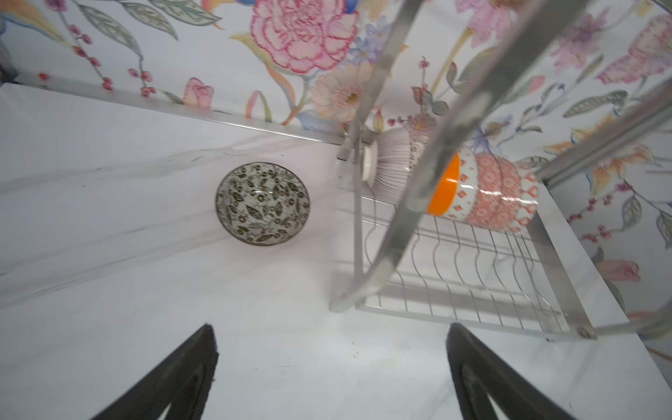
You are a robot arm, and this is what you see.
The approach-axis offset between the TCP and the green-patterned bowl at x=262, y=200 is 25.6 cm.
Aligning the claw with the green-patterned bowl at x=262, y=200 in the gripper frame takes 10.1 cm left and 6.5 cm down.
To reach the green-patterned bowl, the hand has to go left.
